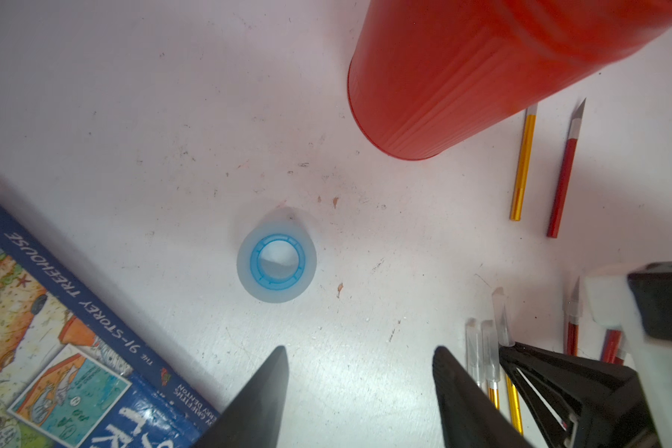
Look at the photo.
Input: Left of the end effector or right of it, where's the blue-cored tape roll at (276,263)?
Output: left
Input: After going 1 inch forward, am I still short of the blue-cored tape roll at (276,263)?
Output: yep
